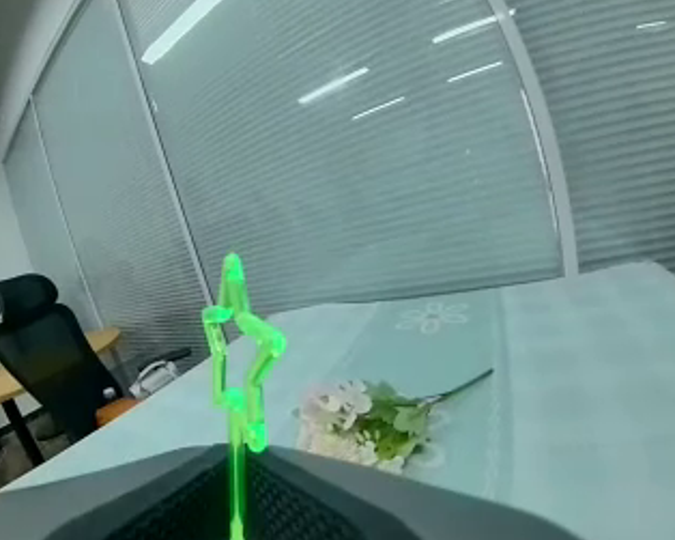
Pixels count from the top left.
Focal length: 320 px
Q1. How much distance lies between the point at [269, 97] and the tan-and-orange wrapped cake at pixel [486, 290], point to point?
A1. Not in view.

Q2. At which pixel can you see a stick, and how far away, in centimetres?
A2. [239, 347], 79.2cm

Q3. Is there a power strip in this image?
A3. No.

